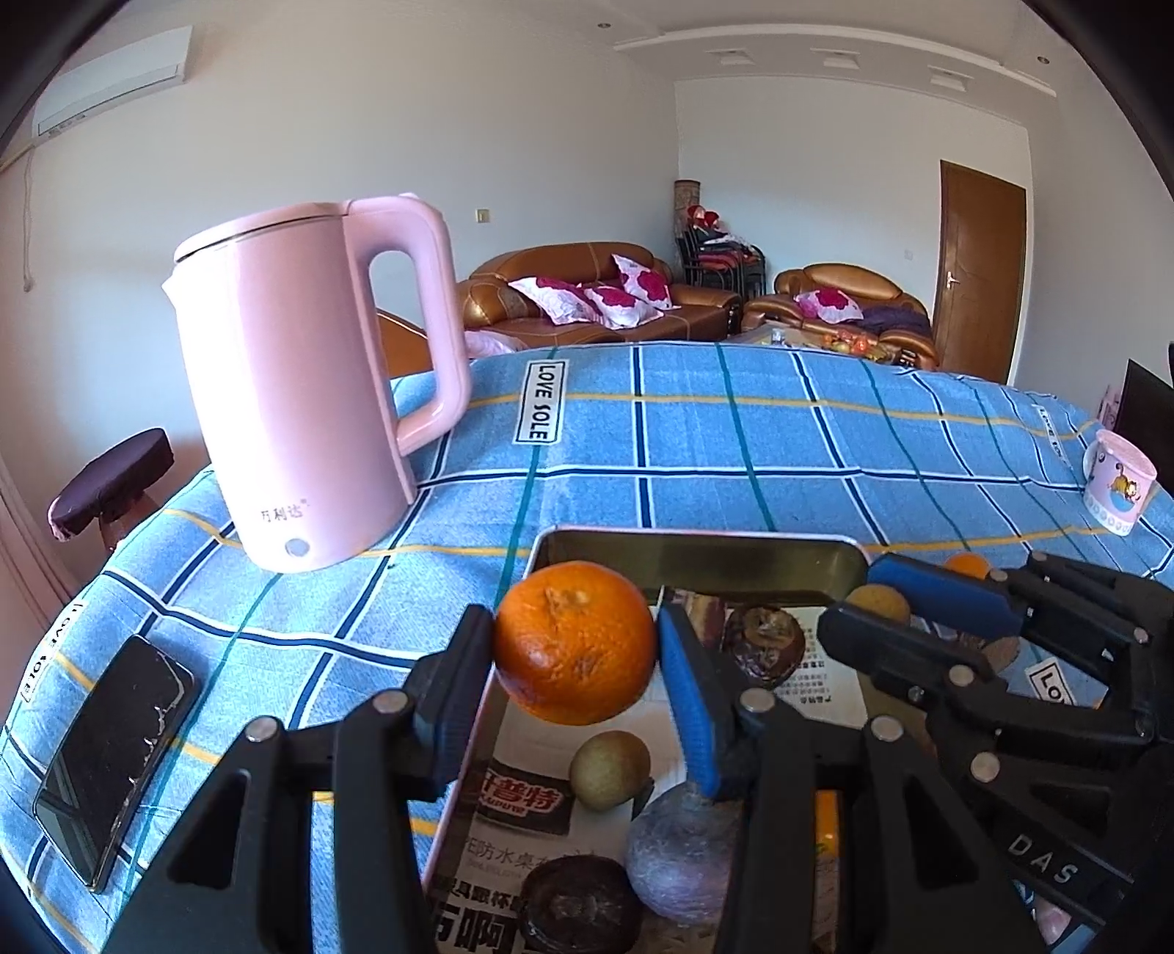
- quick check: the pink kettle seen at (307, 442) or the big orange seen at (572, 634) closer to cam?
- It looks like the big orange is nearer.
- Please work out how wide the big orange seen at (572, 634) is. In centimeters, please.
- About 4.1 cm across.
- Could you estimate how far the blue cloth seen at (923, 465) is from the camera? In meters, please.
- Somewhere near 0.294 m.
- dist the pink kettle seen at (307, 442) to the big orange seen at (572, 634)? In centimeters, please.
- The distance is about 20.3 cm.
